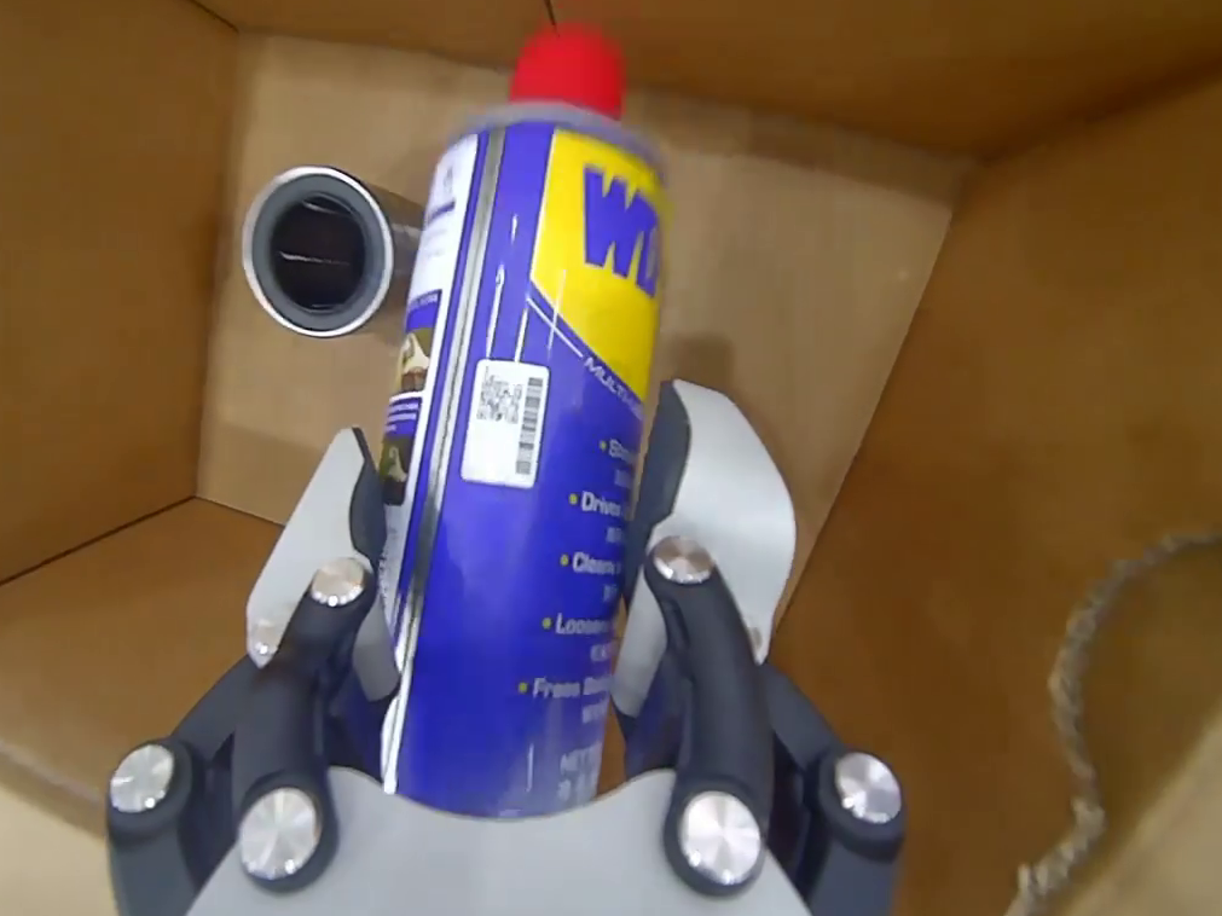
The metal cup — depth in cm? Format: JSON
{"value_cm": 18.7}
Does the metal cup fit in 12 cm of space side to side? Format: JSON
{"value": true}
